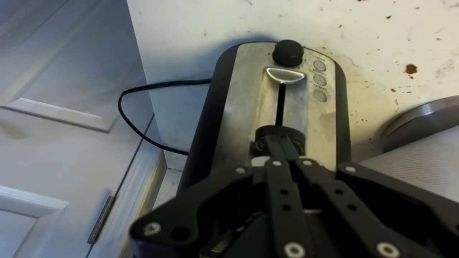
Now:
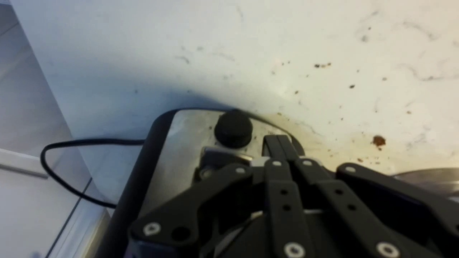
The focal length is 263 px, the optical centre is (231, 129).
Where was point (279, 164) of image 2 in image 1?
on the gripper
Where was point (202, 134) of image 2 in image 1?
[263, 58]
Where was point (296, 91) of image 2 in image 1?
[340, 25]
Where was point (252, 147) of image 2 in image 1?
[304, 66]
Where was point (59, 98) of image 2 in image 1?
[141, 45]
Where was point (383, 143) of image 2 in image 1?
[415, 71]
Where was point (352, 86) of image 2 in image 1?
[388, 16]
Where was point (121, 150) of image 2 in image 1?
[185, 92]
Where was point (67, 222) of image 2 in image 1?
[130, 167]
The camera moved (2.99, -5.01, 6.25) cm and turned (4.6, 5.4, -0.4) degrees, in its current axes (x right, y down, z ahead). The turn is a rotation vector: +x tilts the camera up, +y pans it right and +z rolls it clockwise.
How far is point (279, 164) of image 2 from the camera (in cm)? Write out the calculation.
Match in image 1: it moves with the camera, so can't triangulate
Depth by eye ≈ 12.9 cm
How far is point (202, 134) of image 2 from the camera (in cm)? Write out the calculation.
Match in image 1: (263, 58)
Lens distortion: small
Corrected for the turn = (263, 58) rotated by (-4.6, -5.4, 0.4) degrees = (238, 81)
Disparity in y = 81 - 134 = -53 px
Pixels from centre = 81 - 129 = -48 px
Depth = (focal length · move down - pixels from centre · move ahead) / disparity = (263 · (-5.01) - (-48) · 6.25) / (-53) = (-1317.63 - (-300)) / (-53) = -1017.63 / (-53) = 19.2 cm
